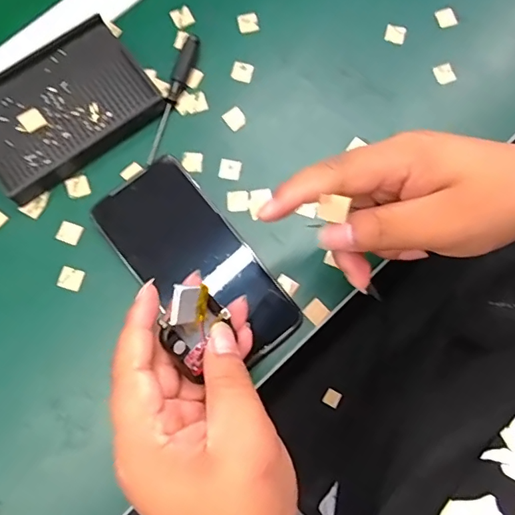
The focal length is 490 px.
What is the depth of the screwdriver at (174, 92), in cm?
39.1
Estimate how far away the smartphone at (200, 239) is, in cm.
35.9
